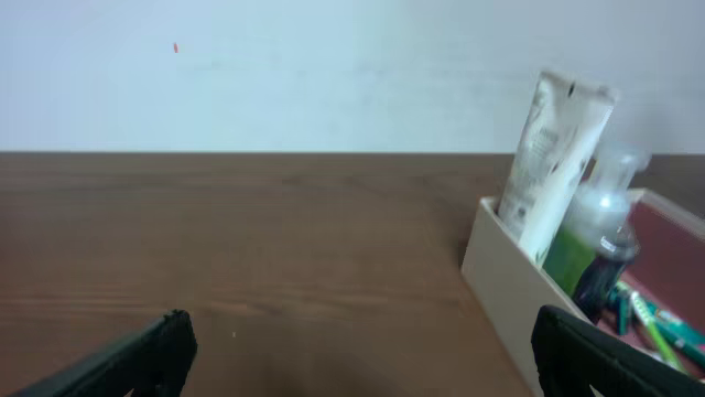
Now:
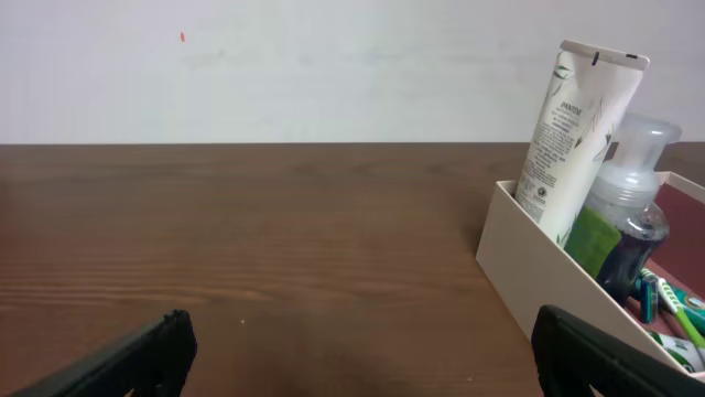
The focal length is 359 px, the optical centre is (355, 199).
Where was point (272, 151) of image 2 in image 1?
[264, 161]
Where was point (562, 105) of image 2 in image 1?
[540, 131]
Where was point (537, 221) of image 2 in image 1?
[517, 240]
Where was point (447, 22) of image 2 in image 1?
[436, 38]
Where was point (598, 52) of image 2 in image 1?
[573, 85]
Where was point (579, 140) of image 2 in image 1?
[556, 166]
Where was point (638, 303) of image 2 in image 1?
[613, 316]
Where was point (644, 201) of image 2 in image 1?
[617, 222]
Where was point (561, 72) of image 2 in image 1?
[539, 100]
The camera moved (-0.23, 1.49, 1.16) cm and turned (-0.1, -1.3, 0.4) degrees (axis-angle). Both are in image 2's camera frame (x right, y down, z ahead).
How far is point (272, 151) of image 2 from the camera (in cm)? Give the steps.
Match in image 1: (264, 161)
Lens distortion: small
Corrected for the turn = (264, 161) rotated by (0.1, 1.3, -0.4) degrees = (272, 161)
Parallax in y = 161 - 151 = 10 px
Pixels from centre = 161 - 199 = -38 px
Depth = (focal length * move down - pixels from centre * move ahead) / parallax = (359 * 1.49 - (-38) * 1.16) / 10 = (534.91 - (-44.08)) / 10 = 578.99 / 10 = 57.9 cm
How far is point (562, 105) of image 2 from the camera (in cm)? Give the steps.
Match in image 1: (540, 131)
Lens distortion: small
Corrected for the turn = (540, 131) rotated by (0.1, 1.3, -0.4) degrees = (550, 128)
Parallax in y = 128 - 105 = 23 px
Pixels from centre = 128 - 199 = -71 px
Depth = (focal length * move down - pixels from centre * move ahead) / parallax = (359 * 1.49 - (-71) * 1.16) / 23 = (534.91 - (-82.36)) / 23 = 617.27 / 23 = 26.8 cm
